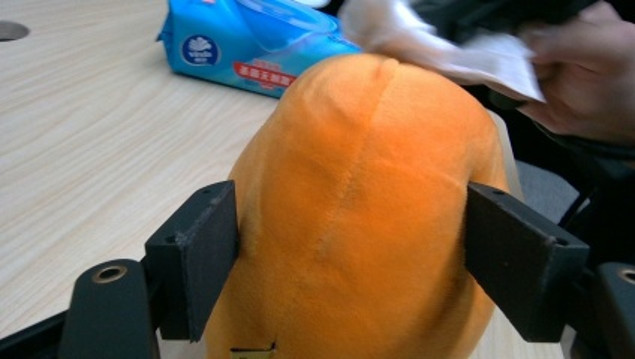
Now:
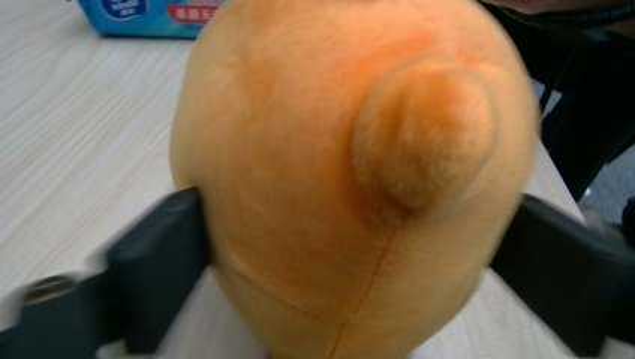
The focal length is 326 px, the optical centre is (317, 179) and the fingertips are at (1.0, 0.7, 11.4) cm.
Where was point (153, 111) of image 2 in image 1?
[198, 153]
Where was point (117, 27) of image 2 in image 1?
[188, 69]
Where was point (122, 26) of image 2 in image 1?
[192, 69]
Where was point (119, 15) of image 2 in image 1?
[192, 61]
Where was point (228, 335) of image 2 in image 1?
out of view
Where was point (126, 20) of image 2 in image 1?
[198, 66]
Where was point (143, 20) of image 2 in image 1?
[211, 69]
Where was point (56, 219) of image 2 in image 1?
[93, 236]
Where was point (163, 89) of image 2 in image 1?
[212, 133]
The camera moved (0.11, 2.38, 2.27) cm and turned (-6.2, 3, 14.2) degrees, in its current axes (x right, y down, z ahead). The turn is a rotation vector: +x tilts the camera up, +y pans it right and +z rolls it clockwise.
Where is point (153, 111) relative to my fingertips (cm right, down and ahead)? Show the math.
In image 1: (198, 153)
Lens distortion: small
With the camera's turn undone = (198, 153) rotated by (6.2, -3, -14.2) degrees = (170, 150)
Disparity in y = 150 - 111 = 39 px
Pixels from centre = 150 - 179 = -29 px
Depth = (focal length · move down - pixels from centre · move ahead) / disparity = (326 · 2.38 - (-29) · 2.27) / 39 = (775.88 - (-65.83)) / 39 = 841.71 / 39 = 21.6 cm
Right of the camera = (x - centre x) · depth / focal length = (153 - 317) · 21.6 / 326 = -10.9 cm
Down from the camera = (y - centre y) · depth / focal length = (111 - 179) · 21.6 / 326 = -4.5 cm
From the fingertips = (right, down, depth) - fingertips = (-10.9, -4.5, 21.6) - (1.0, 0.7, 11.4) = (-11.9, -5.2, 10.2) cm
Between the fingers? no
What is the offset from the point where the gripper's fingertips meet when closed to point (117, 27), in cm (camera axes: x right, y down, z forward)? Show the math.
In image 1: (188, 69)
Lens distortion: small
With the camera's turn undone = (188, 69) rotated by (6.2, -3, -14.2) degrees = (133, 65)
Disparity in y = 65 - 27 = 38 px
Pixels from centre = 65 - 179 = -114 px
Depth = (focal length · move down - pixels from centre · move ahead) / disparity = (326 · 2.38 - (-114) · 2.27) / 38 = (775.88 - (-258.78)) / 38 = 1034.66 / 38 = 27.2 cm
Right of the camera ≈ -16.9 cm
Down from the camera ≈ -12.9 cm
From the fingertips = (right, down, depth) - fingertips = (-16.9, -12.9, 27.2) - (1.0, 0.7, 11.4) = (-17.9, -13.6, 15.8) cm
Between the fingers? no
